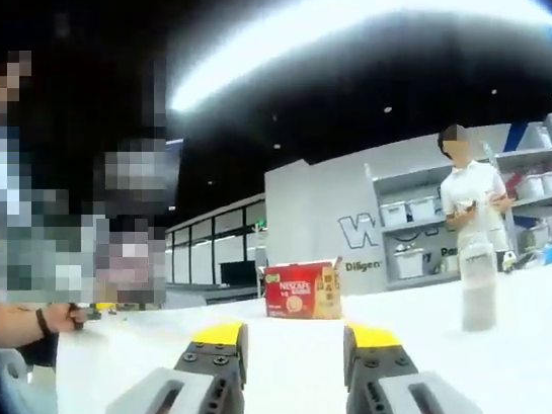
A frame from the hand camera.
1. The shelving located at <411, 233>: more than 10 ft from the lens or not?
Nope
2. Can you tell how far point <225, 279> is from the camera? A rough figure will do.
~13 ft
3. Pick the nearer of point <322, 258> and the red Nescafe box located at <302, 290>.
The red Nescafe box located at <302, 290>
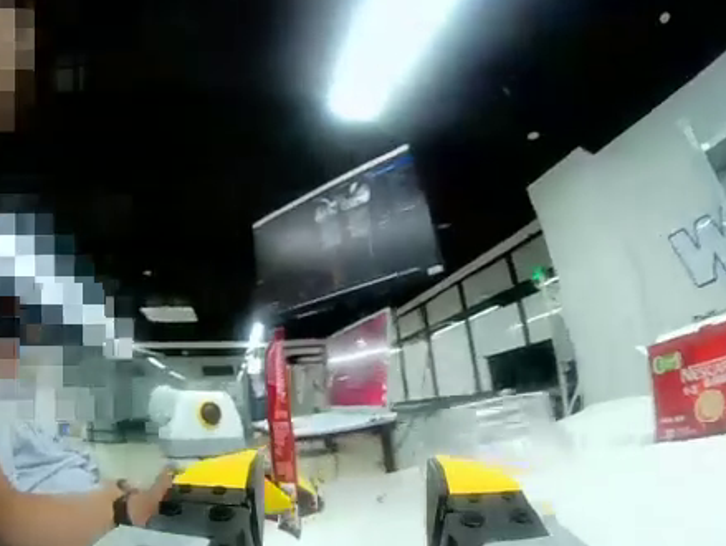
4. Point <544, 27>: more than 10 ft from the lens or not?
Nope
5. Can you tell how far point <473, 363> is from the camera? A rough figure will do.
~15 ft
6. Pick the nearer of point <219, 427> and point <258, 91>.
Point <219, 427>
